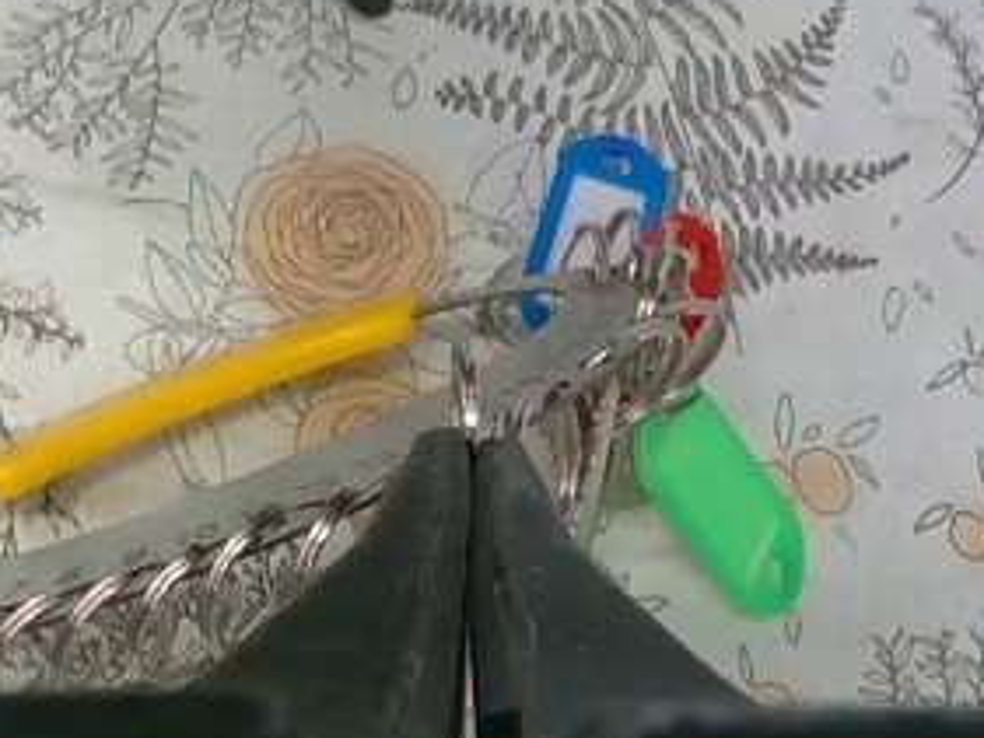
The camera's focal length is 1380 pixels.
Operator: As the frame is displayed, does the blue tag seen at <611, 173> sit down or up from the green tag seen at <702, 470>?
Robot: up
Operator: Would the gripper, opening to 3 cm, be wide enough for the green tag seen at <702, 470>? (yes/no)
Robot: yes
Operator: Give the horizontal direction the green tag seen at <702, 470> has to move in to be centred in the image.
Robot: left
